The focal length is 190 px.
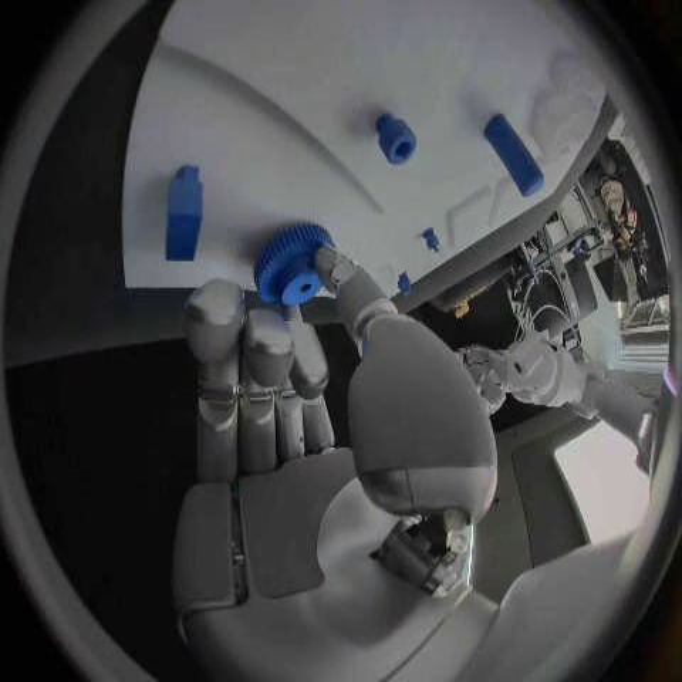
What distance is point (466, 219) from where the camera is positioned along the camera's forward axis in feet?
0.545

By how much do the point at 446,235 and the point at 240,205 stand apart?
0.751 ft

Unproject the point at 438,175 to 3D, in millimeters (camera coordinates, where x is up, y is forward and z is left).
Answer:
(91, 102, -70)

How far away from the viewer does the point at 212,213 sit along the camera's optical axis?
7.5 cm

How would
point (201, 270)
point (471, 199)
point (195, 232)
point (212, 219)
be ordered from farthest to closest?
point (471, 199), point (201, 270), point (212, 219), point (195, 232)

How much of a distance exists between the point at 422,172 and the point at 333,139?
0.069 metres

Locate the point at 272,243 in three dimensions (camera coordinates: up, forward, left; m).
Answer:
(0.049, 0.111, 0.041)

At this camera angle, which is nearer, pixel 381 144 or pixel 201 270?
pixel 381 144

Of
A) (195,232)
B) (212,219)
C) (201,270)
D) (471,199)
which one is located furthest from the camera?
(471,199)

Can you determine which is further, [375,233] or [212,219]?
[375,233]

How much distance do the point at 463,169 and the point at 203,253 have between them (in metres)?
0.183

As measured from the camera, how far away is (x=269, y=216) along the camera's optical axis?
0.095 m

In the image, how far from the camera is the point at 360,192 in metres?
0.103

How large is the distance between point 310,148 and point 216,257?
3.04 inches

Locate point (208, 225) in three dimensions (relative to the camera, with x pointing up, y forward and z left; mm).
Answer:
(48, 79, 66)

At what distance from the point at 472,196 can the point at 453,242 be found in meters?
0.083

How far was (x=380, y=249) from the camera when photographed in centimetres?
18.1

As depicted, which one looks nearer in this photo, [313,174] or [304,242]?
[313,174]

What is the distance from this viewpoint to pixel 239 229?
0.304ft

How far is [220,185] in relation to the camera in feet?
0.214

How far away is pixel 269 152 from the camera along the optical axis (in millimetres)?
62

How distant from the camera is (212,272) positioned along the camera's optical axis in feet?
0.364

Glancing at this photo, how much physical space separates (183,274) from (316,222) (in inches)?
3.63
